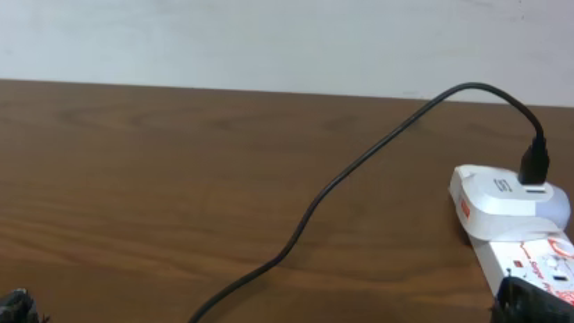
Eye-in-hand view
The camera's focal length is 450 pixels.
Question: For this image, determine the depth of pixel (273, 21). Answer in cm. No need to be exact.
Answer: 57 centimeters

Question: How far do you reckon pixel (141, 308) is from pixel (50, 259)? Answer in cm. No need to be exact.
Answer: 9 centimeters

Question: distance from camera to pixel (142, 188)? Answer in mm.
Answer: 418 millimeters

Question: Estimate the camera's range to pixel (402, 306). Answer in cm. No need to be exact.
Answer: 31 centimeters

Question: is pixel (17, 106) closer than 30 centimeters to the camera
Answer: no

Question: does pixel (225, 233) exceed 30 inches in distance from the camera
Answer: no

